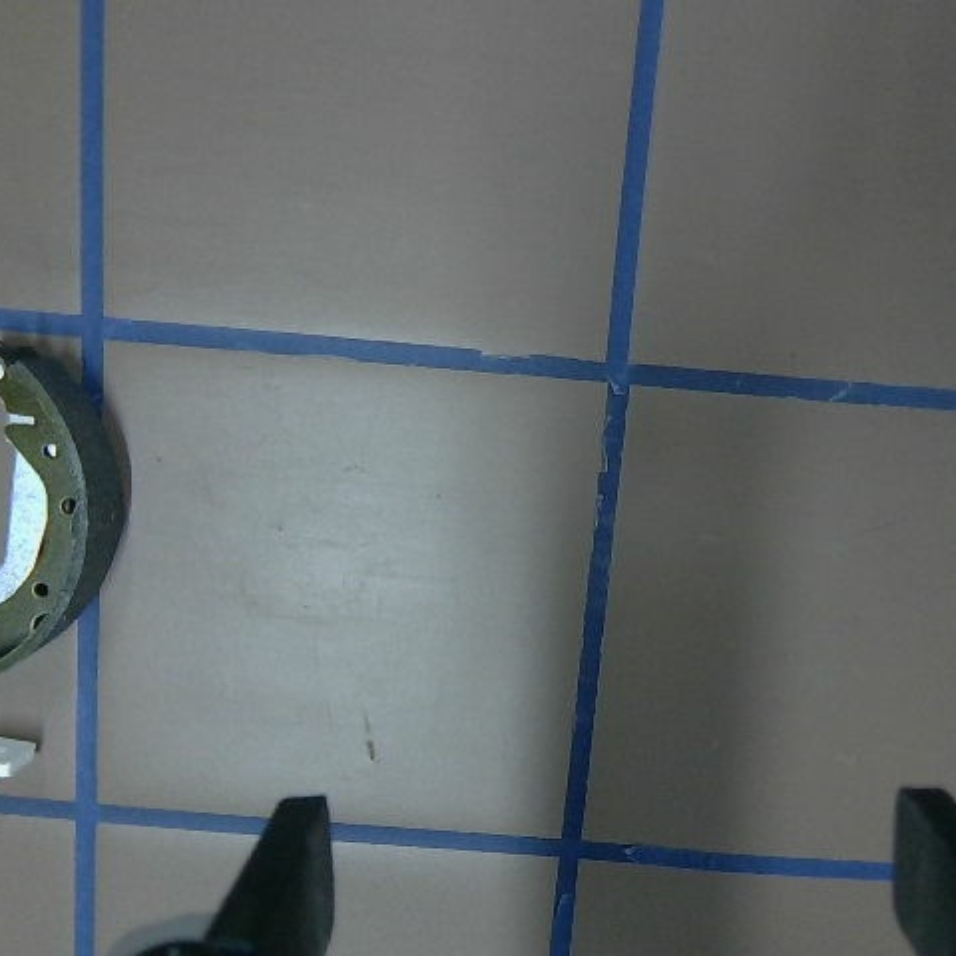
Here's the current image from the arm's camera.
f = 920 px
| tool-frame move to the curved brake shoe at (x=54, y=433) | left: 0.22 m, up: 0.05 m, forward: 0.24 m |
